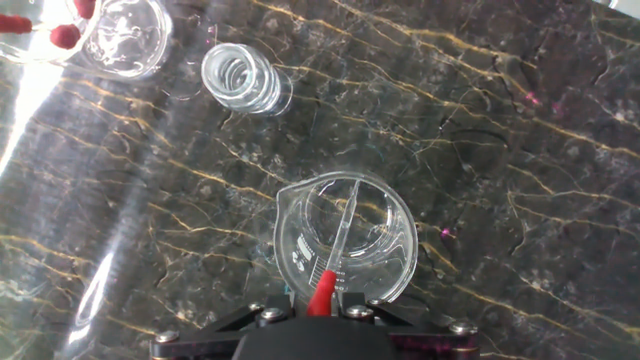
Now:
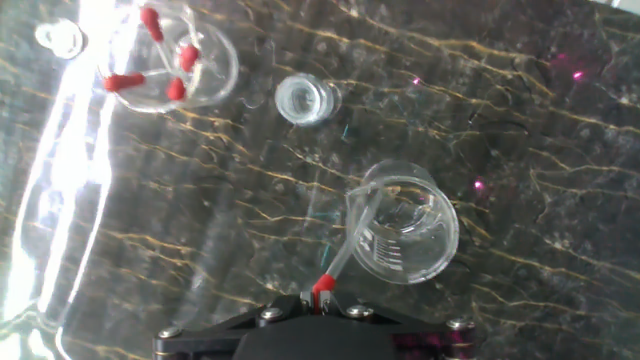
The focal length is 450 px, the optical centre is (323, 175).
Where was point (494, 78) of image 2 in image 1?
[471, 78]
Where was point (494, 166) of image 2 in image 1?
[465, 183]
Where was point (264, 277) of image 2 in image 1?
[175, 303]
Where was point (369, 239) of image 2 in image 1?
[306, 258]
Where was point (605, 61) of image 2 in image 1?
[599, 69]
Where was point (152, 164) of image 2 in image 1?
[49, 149]
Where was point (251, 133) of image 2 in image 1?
[176, 121]
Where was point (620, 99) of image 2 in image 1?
[615, 115]
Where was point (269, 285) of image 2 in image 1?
[180, 314]
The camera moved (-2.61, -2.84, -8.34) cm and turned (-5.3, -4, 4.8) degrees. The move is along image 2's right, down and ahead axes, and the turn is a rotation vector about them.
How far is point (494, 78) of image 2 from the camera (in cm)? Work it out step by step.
Match in image 1: (471, 78)
Lens distortion: small
Without the rotation = (471, 78) rotated by (5.3, 4, -4.8) degrees = (500, 16)
Shift in y = 16 - 78 = -62 px
Pixels from centre = 16 - 175 = -159 px
Depth = (focal length * move down - pixels from centre * move ahead) / shift = (450 * (-2.84) - (-159) * (-8.34)) / (-62) = (-1278 - 1326.06) / (-62) = -2604.06 / (-62) = 42.0 cm
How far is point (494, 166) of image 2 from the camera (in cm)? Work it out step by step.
Match in image 1: (465, 183)
Lens distortion: small
Without the rotation = (465, 183) rotated by (5.3, 4, -4.8) degrees = (499, 127)
Shift in y = 127 - 166 = -39 px
Pixels from centre = 127 - 175 = -48 px
Depth = (focal length * move down - pixels from centre * move ahead) / shift = (450 * (-2.84) - (-48) * (-8.34)) / (-39) = (-1278 - 400.32) / (-39) = -1678.32 / (-39) = 43.0 cm
